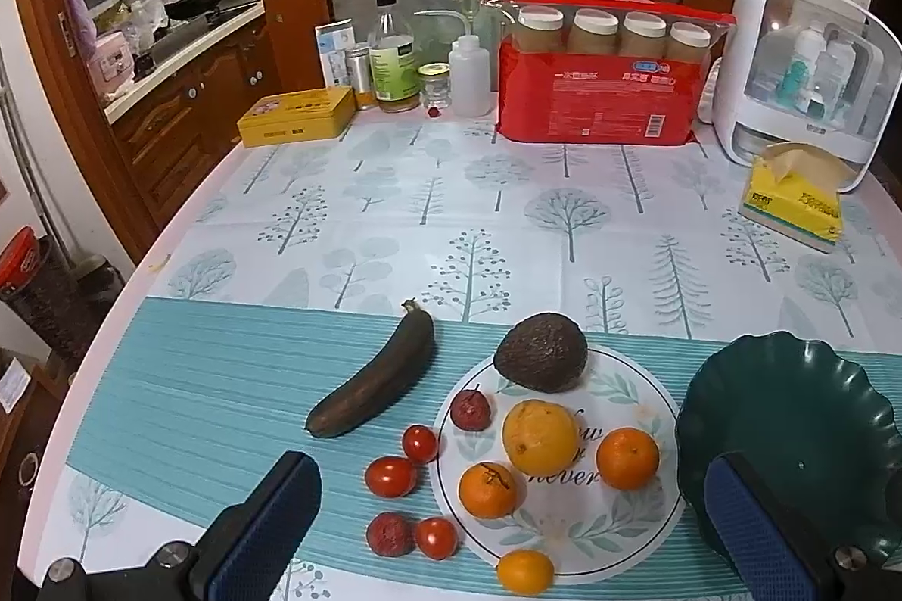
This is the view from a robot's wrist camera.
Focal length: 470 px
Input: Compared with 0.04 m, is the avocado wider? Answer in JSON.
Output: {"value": true}
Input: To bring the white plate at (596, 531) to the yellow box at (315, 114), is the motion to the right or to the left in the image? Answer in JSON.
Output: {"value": "left"}
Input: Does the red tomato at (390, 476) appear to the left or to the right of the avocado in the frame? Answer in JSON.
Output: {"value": "left"}
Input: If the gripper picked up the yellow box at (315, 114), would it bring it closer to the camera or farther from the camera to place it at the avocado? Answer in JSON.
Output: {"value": "closer"}
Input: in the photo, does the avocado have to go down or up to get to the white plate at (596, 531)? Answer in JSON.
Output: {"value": "down"}
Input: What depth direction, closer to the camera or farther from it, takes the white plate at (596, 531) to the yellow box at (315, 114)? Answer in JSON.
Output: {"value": "farther"}
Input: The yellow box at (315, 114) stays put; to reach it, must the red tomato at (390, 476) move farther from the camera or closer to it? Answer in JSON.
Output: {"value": "farther"}
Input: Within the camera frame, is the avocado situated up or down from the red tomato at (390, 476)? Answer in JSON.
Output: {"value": "up"}
